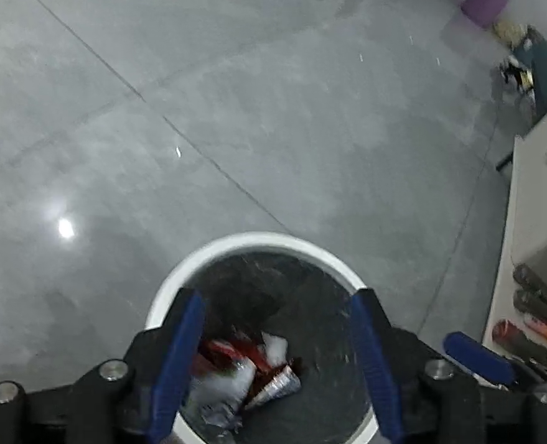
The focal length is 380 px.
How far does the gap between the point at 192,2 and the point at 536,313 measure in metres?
1.32

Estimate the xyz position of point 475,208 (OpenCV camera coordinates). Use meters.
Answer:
(0.611, -0.033, 1.044)

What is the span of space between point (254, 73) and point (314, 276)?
29.00 inches

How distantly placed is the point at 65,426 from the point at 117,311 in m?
0.53

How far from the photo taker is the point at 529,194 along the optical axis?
0.83 m

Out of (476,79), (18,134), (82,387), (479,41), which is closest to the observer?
(82,387)

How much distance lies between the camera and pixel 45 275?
528 mm

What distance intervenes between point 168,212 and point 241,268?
307mm

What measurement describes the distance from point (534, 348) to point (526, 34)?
9.725 ft

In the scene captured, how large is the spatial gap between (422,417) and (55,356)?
559 mm

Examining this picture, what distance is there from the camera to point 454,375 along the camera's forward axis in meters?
0.07

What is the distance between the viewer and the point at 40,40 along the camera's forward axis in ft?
2.53

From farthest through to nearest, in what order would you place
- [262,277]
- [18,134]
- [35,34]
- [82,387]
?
[35,34], [18,134], [262,277], [82,387]

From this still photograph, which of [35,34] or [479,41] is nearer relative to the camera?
[35,34]

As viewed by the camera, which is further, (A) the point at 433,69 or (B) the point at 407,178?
(A) the point at 433,69

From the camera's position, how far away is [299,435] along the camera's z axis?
37.9 cm

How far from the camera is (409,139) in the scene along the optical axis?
1094 millimetres

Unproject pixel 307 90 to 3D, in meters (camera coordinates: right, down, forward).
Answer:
(0.095, -0.369, 1.027)

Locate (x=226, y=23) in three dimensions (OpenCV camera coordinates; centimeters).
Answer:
(-15.0, -62.7, 108.6)

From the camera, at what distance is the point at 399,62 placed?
1.39 m

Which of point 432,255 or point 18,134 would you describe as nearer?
point 18,134

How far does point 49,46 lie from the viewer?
2.534ft

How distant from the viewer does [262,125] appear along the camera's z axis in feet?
2.89
